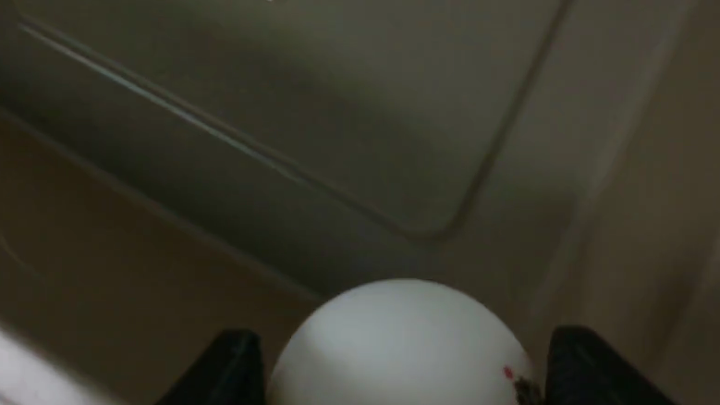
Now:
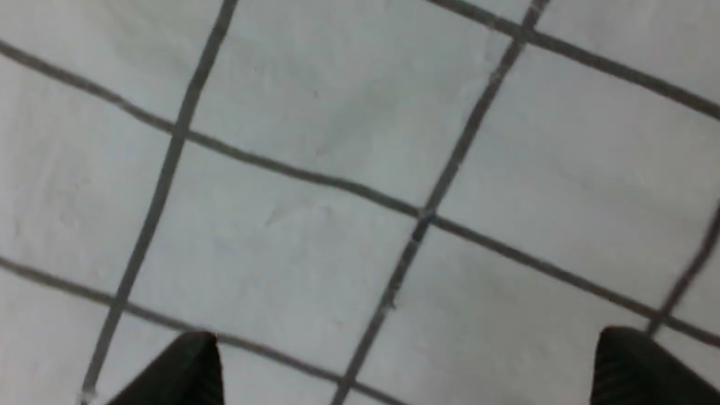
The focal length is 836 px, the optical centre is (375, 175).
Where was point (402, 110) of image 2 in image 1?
out of view
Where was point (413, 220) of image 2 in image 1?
out of view
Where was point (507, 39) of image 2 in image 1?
out of view
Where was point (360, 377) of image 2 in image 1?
out of view
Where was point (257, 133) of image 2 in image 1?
out of view
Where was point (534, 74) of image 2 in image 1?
out of view
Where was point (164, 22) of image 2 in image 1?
out of view
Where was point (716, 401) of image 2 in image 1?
on the gripper
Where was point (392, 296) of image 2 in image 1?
out of view
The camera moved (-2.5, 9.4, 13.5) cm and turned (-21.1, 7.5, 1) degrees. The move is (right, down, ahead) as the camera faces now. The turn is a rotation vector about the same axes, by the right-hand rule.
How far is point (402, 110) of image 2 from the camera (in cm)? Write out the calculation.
Same point in image 1: out of view, so can't triangulate
Depth by eye ≈ 14.9 cm
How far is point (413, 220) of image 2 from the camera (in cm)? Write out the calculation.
Same point in image 1: out of view, so can't triangulate
Depth by eye ≈ 15.7 cm
